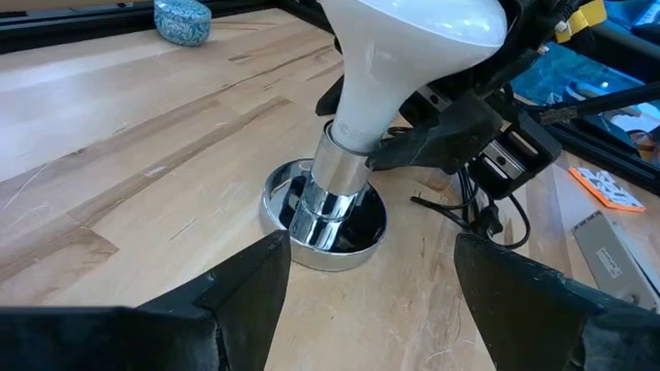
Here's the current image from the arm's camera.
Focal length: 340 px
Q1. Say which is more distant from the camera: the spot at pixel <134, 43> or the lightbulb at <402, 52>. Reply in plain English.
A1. The spot at pixel <134, 43> sits farther back.

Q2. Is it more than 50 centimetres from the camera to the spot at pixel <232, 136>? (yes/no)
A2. No

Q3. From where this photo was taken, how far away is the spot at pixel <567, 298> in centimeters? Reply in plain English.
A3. It's about 6.3 centimetres away.

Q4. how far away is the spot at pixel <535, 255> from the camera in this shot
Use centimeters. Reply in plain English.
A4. Roughly 31.8 centimetres from the viewpoint.

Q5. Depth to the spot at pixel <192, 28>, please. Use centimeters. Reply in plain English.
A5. 39.2 centimetres from the camera.

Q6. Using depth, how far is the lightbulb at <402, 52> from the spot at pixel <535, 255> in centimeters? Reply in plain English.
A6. Somewhere around 27.0 centimetres.

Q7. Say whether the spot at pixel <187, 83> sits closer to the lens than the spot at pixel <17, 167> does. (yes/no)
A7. No

